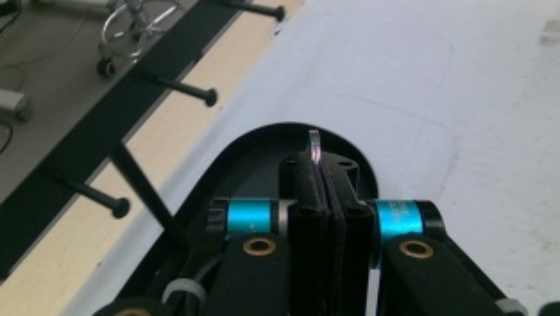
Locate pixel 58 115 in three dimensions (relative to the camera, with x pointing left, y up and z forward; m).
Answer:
(0.785, 0.152, 1.366)

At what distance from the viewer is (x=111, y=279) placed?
1.105ft

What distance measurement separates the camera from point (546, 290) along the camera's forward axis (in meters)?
0.29

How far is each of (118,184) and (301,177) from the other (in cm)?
35.4

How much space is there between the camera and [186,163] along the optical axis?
15.59 inches

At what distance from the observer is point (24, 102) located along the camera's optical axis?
133.1 centimetres

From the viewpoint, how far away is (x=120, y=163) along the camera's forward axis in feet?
0.71

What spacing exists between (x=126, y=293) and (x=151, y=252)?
0.117 ft

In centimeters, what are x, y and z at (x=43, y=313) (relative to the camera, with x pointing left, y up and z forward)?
(20.8, -13.7, 33.5)

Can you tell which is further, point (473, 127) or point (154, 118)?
point (154, 118)

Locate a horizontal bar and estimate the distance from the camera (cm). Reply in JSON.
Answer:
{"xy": [79, 141], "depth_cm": 17.3}

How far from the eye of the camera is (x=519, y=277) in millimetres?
302

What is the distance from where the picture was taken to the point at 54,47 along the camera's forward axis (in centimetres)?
158.1

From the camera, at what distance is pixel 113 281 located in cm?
33.5

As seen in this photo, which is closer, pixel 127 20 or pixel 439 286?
pixel 439 286

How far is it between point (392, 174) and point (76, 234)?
0.31 m

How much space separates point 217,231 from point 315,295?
0.03 meters

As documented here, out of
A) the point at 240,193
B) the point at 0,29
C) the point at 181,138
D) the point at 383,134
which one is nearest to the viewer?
the point at 240,193
